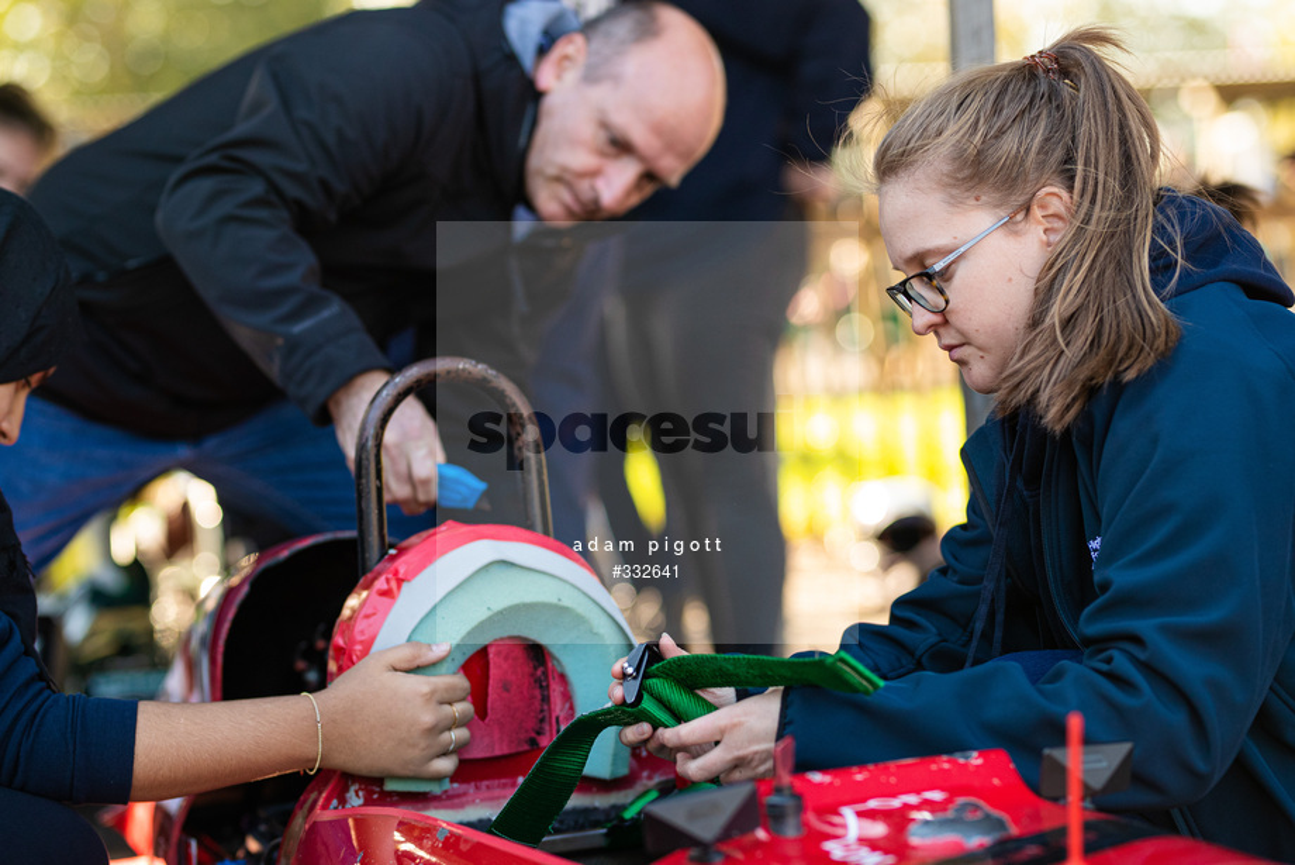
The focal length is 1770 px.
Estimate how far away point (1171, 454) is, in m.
1.372
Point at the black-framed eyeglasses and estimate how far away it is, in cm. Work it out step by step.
Pixel: (929, 276)
Edges: (900, 307), (1024, 207)
Size in the image = sqrt((1024 - 900)^2 + (307 - 207)^2) = 159 px
Real size: about 14.0 cm
Distance = focal length * real size / size in the image = 1770 * 14.0 / 159 = 155.8 cm
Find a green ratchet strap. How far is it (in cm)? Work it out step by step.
Pixel: (659, 712)
Edges: (490, 824), (845, 652)
Size in the image = sqrt((845 - 490)^2 + (824 - 652)^2) = 394 px
Real size: about 33.0 cm
Distance = focal length * real size / size in the image = 1770 * 33.0 / 394 = 148.2 cm
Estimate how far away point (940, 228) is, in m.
1.526
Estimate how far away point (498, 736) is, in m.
1.666
